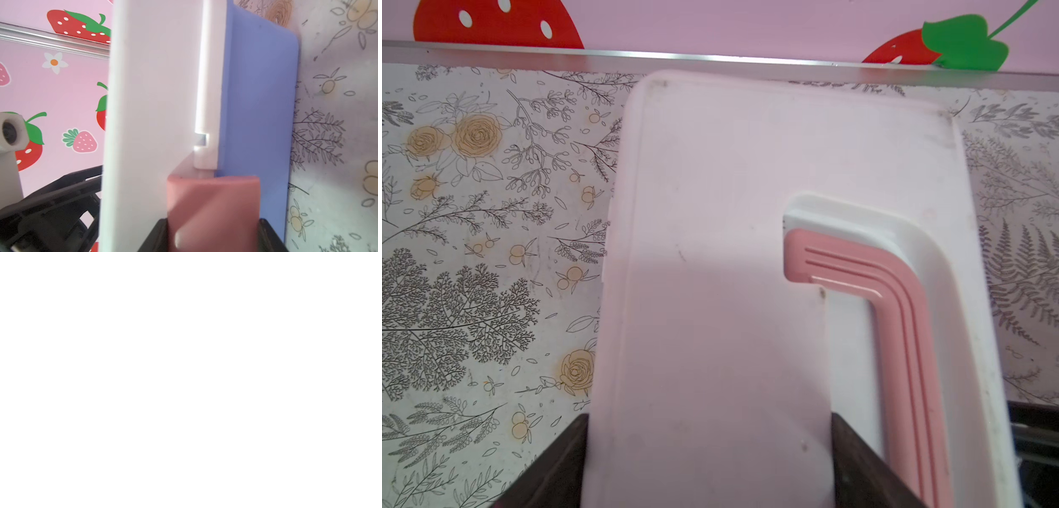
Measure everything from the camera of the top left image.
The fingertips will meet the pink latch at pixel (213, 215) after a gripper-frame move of 0.1cm to the right, 1.6cm up and 0.5cm back.
